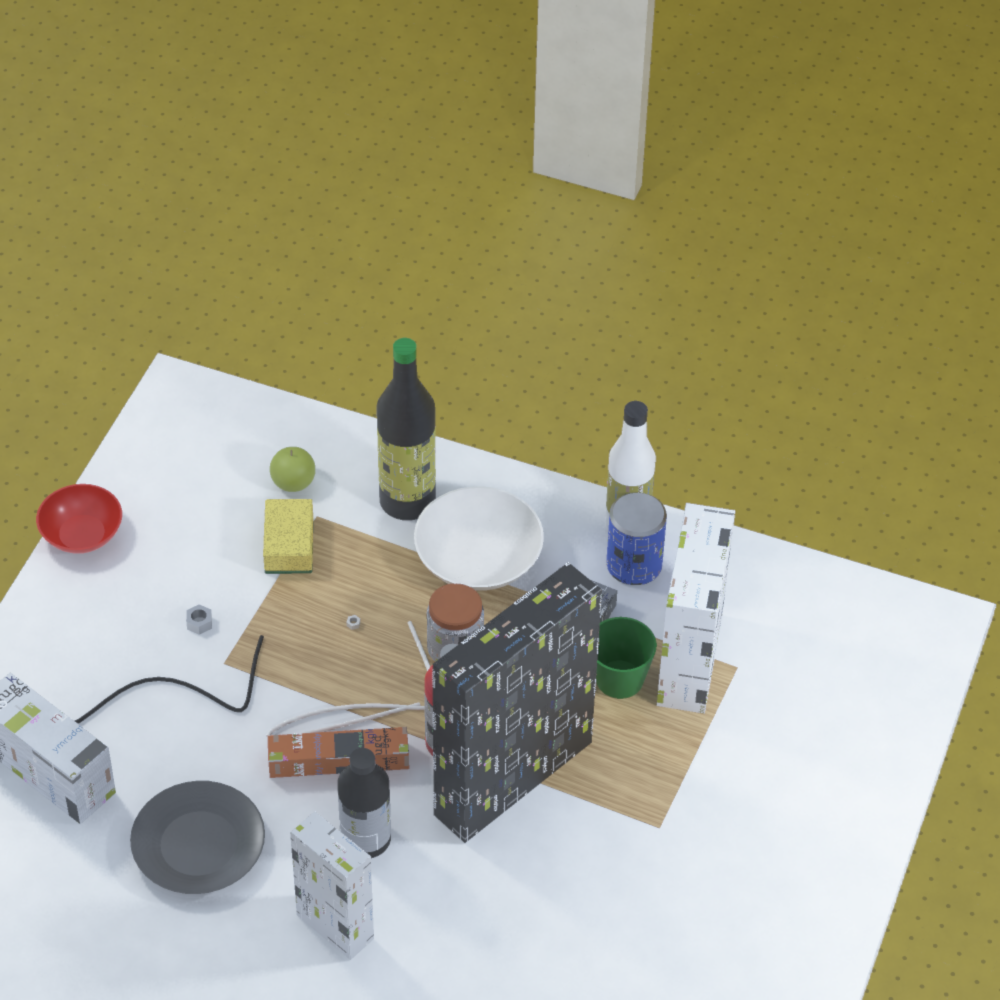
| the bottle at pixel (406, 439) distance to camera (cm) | 364 |
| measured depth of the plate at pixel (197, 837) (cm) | 343 |
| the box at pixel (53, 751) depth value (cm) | 340 |
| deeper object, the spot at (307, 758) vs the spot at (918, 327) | spot at (918, 327) |
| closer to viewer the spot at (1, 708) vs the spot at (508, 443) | spot at (1, 708) |
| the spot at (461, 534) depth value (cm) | 374 |
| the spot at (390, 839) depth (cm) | 344 |
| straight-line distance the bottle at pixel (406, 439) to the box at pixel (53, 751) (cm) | 61 |
